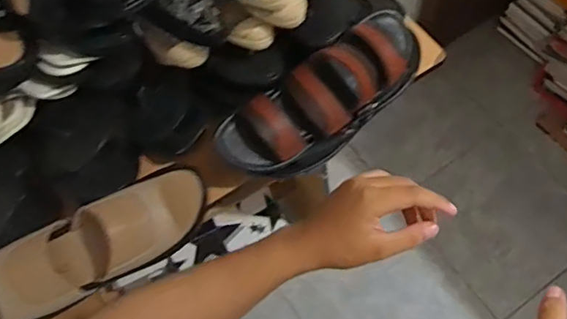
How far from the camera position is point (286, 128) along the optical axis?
2.365 feet

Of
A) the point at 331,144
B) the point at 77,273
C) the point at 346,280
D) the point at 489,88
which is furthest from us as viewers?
the point at 489,88

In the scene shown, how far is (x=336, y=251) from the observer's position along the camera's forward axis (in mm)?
451

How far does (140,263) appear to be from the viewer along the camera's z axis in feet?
2.265

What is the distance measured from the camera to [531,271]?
1360 mm

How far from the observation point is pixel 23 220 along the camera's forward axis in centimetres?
69.3

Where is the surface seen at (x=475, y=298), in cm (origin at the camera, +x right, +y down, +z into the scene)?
(48.4, 34.9, 136.6)

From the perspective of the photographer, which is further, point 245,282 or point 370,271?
point 370,271

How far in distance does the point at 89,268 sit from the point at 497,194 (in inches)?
44.12

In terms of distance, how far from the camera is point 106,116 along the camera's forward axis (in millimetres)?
755

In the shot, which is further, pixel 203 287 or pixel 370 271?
pixel 370 271

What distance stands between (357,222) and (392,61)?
14.83 inches

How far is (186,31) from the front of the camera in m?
0.669

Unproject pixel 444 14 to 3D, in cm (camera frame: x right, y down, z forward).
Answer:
(46.5, -41.7, 153.8)

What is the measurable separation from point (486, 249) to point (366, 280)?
1.083ft

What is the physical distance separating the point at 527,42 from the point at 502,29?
0.286 feet

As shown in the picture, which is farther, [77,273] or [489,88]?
[489,88]

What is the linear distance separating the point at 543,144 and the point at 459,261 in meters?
0.485

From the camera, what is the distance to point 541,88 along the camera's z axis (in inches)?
63.74

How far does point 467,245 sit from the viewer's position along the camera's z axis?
142.4 centimetres

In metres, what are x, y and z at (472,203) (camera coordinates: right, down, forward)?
(0.512, 0.118, 1.464)

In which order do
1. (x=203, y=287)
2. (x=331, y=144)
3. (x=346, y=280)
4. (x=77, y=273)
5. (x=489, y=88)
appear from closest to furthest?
1. (x=203, y=287)
2. (x=77, y=273)
3. (x=331, y=144)
4. (x=346, y=280)
5. (x=489, y=88)

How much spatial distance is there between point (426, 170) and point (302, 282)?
1.575ft
